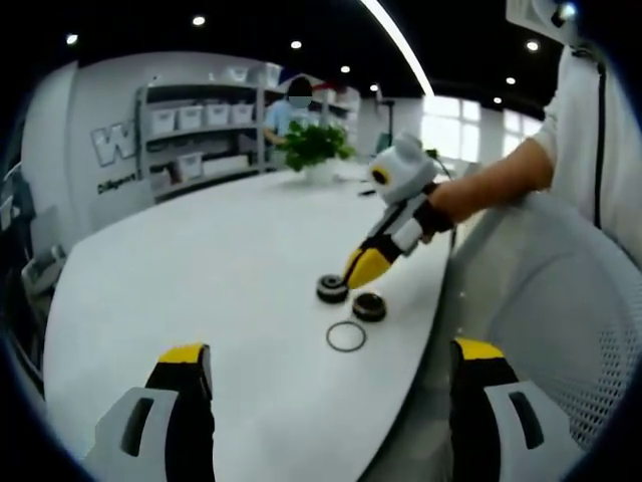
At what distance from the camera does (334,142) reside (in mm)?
838

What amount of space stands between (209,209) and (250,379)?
2.149 feet

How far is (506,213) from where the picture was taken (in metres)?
0.254

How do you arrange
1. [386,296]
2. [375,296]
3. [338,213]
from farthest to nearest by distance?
[338,213], [386,296], [375,296]

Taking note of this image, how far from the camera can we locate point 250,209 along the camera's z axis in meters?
0.639

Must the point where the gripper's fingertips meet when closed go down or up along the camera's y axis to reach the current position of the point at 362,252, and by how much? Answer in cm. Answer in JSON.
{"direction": "up", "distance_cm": 5.2}

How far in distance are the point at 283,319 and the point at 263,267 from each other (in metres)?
0.127

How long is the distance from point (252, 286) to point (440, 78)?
16.544ft

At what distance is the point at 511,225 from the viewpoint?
22.8 cm

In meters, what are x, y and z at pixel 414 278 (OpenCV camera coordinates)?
(0.138, 0.050, 0.317)

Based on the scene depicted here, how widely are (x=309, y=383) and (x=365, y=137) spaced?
17.981 ft

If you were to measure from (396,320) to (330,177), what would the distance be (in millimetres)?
836

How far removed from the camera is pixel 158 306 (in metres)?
0.238

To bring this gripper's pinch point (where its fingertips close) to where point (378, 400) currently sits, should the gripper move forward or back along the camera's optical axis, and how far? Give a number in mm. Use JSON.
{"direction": "forward", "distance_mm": 35}

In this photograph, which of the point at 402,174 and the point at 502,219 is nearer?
the point at 402,174

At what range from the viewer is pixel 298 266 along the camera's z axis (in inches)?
13.77

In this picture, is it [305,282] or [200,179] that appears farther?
[200,179]

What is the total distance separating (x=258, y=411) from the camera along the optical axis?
0.452 ft

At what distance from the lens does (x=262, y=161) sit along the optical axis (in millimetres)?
2451

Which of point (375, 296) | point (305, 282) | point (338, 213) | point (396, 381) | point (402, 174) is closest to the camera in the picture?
point (396, 381)

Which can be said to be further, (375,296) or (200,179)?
(200,179)

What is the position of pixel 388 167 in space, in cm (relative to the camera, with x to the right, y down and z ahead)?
(7.1, -9.3, 22.9)

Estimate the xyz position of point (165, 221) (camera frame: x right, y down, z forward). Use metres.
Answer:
(-0.559, -0.088, 0.577)

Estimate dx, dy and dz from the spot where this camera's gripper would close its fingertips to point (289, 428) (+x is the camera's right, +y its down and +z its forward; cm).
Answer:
(-3.5, 9.0, 1.1)

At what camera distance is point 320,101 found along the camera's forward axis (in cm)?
301.4

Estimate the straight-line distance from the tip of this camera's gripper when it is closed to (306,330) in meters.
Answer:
0.122

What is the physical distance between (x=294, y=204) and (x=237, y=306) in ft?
1.538
